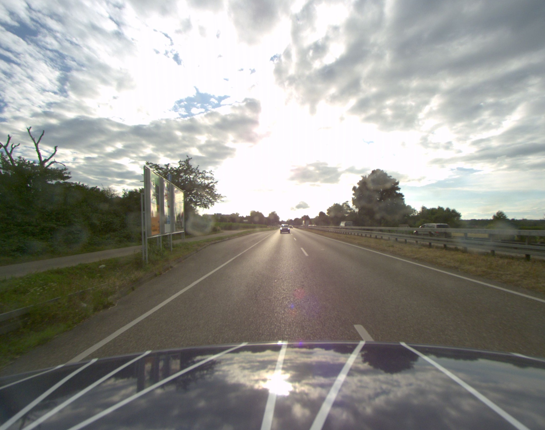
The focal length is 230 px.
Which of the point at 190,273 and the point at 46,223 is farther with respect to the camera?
the point at 46,223

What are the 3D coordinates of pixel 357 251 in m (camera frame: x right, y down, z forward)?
(4.89, 2.11, 12.63)

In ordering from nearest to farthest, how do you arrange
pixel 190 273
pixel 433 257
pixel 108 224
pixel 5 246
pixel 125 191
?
pixel 190 273 → pixel 433 257 → pixel 5 246 → pixel 108 224 → pixel 125 191

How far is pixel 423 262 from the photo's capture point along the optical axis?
8.23m

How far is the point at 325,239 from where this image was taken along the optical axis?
923 inches

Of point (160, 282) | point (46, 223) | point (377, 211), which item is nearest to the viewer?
point (160, 282)

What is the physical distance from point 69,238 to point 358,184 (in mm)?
47652

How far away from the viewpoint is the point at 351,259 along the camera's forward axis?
10.0 meters

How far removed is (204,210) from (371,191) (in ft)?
108

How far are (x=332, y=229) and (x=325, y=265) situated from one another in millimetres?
30865

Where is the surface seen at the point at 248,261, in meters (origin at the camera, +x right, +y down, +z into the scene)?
(-1.08, 2.17, 10.55)

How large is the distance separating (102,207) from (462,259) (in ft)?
80.1

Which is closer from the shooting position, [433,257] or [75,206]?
[433,257]

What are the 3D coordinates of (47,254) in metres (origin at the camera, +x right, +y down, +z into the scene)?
(-11.30, 2.03, 12.20)

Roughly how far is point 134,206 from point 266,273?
22708mm

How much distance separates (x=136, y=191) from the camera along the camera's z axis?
28.2 meters

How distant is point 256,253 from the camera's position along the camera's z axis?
13.6 metres

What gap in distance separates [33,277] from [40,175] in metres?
11.2

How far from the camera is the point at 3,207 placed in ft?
41.9

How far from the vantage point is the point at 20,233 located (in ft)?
41.1

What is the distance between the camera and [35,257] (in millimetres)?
11326

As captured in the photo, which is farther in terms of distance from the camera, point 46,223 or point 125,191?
point 125,191

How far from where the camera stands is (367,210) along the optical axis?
46.0 m
